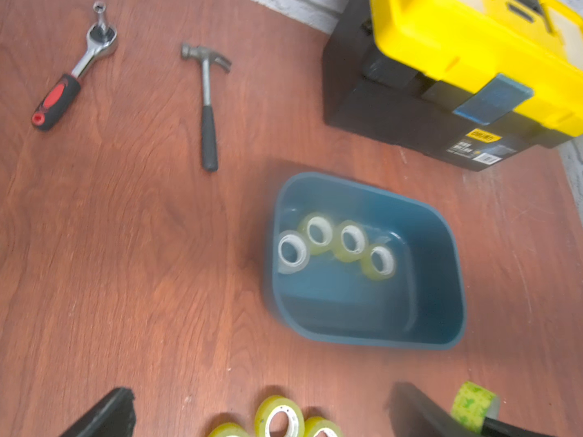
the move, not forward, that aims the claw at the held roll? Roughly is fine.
About 15 cm to the right and 10 cm down.
